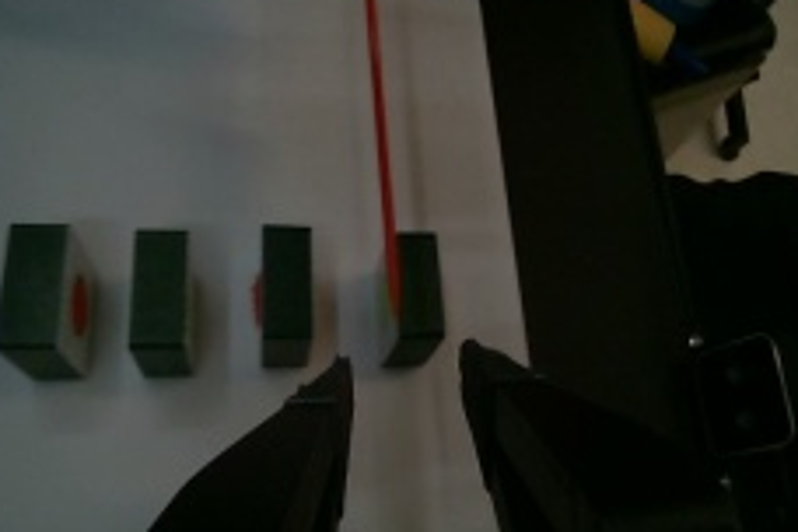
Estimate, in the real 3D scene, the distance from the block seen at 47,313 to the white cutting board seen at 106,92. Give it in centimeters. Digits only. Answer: 9.6
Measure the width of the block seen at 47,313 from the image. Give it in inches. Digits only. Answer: 1.2
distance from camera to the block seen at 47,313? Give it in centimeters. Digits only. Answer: 17.8
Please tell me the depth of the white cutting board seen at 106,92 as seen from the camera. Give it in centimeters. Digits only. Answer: 23.9
